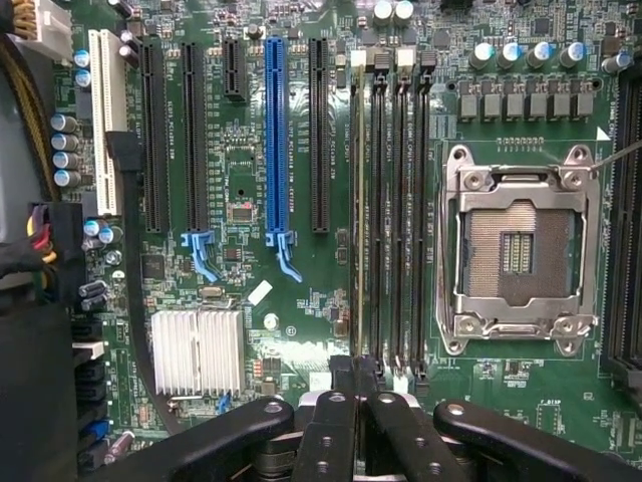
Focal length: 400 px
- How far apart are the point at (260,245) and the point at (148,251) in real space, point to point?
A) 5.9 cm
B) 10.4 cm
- A) 5.9 cm
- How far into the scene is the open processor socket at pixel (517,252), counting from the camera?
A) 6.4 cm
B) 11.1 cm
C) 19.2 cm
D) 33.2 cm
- C) 19.2 cm
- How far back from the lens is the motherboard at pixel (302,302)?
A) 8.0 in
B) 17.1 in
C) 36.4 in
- A) 8.0 in
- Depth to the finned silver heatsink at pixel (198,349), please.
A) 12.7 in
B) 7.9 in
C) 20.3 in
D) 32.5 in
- B) 7.9 in
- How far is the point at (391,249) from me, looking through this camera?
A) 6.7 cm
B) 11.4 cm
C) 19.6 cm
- C) 19.6 cm
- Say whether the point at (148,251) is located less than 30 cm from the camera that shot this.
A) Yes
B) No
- A) Yes
